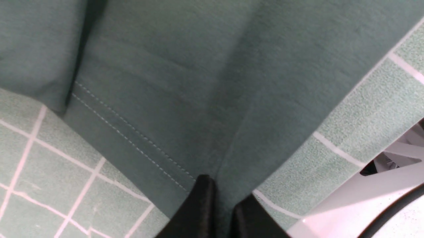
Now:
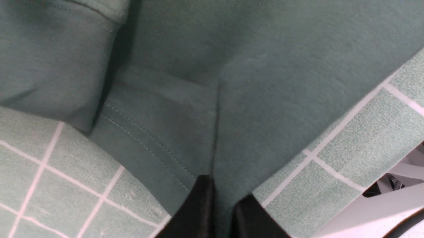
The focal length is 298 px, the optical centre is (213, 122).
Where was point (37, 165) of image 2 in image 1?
[26, 138]
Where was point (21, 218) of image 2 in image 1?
[11, 194]
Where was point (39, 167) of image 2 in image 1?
[28, 140]
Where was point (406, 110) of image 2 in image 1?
[411, 81]
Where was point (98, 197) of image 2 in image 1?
[90, 172]
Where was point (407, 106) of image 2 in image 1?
[412, 77]
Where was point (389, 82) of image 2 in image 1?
[395, 52]
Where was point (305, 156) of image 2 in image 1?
hidden
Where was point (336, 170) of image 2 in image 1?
[335, 145]
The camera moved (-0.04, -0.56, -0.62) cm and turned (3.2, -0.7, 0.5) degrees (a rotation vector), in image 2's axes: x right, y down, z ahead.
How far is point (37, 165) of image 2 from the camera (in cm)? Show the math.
In image 1: (26, 138)
Lens distortion: small
Corrected for the turn = (26, 138) rotated by (-3.2, 0.7, -0.5) degrees = (30, 156)
Disparity in y = 156 - 165 = -9 px, too small to triangulate
Depth by eye ≈ 17.4 cm
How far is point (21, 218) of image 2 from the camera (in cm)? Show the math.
In image 1: (11, 194)
Lens distortion: small
Corrected for the turn = (11, 194) rotated by (-3.2, 0.7, -0.5) degrees = (14, 213)
Disparity in x = 14 - 21 = -7 px, too small to triangulate
Depth by eye ≈ 19.4 cm
